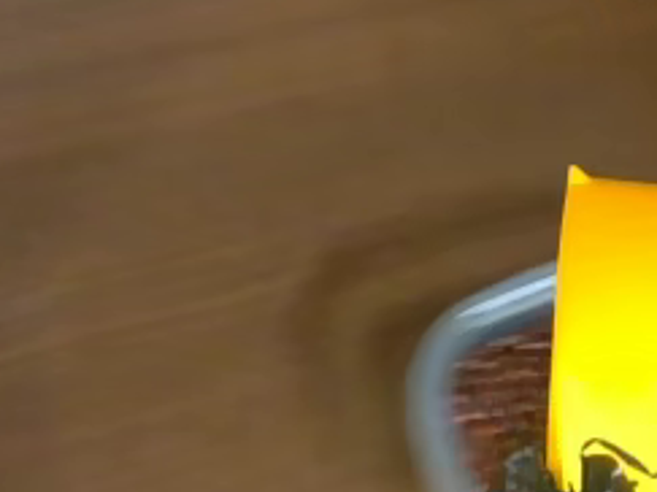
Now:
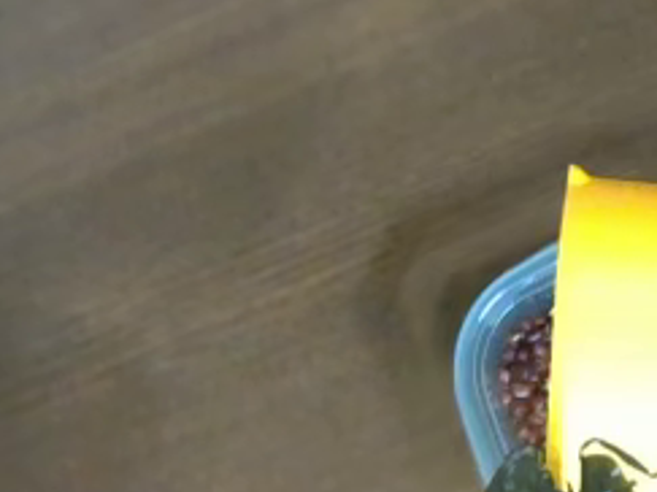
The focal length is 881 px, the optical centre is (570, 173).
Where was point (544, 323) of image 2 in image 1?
[504, 347]
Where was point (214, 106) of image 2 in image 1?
[151, 110]
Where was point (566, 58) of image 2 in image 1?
[508, 120]
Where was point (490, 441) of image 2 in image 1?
[449, 455]
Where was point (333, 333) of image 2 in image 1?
[257, 350]
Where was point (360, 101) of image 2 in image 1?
[307, 128]
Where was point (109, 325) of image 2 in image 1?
[3, 318]
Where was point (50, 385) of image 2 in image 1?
out of view
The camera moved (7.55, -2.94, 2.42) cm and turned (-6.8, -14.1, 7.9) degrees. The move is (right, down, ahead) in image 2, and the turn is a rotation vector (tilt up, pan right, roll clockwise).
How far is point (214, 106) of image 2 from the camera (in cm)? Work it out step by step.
In image 1: (151, 110)
Lens distortion: small
With the camera's turn undone = (151, 110) rotated by (6.8, 14.1, -7.9) degrees = (379, 53)
Shift in x = 379 - 214 = 165 px
Pixels from centre = 379 - 570 = -191 px
Depth = (focal length × move right - pixels from centre × move ahead) / shift = (881 × 7.55 - (-191) × 2.42) / 165 = (6651.55 - (-462.22)) / 165 = 7113.77 / 165 = 43.1 cm
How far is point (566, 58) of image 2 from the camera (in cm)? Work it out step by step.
In image 1: (508, 120)
Lens distortion: small
With the camera's turn undone = (508, 120) rotated by (6.8, 14.1, -7.9) degrees = (712, 6)
Shift in x = 712 - 566 = 146 px
Pixels from centre = 712 - 570 = 142 px
Depth = (focal length × move right - pixels from centre × move ahead) / shift = (881 × 7.55 - 142 × 2.42) / 146 = (6651.55 - 343.64) / 146 = 6307.91 / 146 = 43.2 cm
